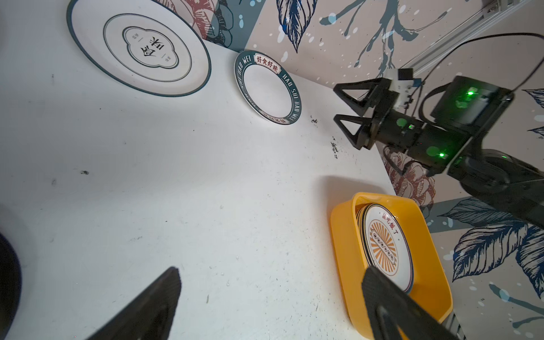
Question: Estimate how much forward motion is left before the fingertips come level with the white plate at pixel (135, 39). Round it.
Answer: 28 cm

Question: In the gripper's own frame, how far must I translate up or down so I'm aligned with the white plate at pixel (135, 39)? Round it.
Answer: up 12 cm

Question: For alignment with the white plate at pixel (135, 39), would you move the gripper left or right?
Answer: left

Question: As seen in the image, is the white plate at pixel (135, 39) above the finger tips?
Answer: yes

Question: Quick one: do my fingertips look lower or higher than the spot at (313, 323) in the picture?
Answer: higher

